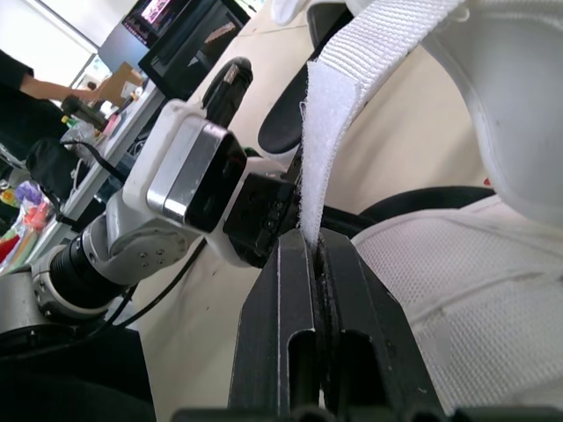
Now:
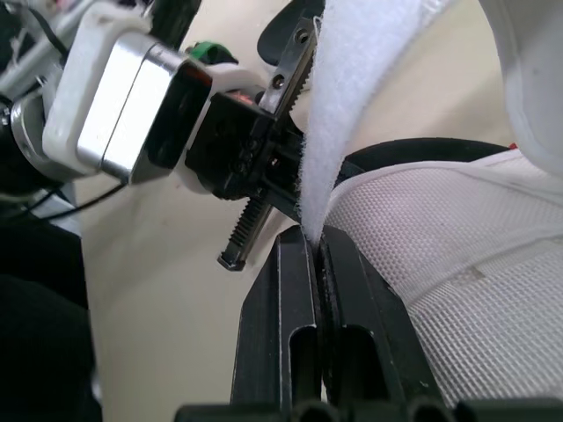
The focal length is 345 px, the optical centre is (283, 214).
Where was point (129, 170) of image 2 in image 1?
moved
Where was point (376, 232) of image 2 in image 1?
hidden
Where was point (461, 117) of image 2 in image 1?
[436, 167]
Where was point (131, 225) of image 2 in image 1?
[182, 319]
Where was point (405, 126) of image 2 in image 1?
[392, 185]
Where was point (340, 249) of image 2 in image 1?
on the gripper
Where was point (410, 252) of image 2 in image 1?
hidden
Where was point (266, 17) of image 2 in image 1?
[264, 113]
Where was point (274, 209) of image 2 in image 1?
hidden
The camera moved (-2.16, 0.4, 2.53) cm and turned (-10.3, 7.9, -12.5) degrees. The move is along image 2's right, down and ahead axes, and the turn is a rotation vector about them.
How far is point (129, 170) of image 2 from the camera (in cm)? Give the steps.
Same point in image 1: it moved, so can't triangulate
Depth by eye ≈ 9.8 cm
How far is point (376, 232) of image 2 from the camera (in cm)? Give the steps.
Same point in image 1: hidden, so can't triangulate
Depth by eye ≈ 10.1 cm
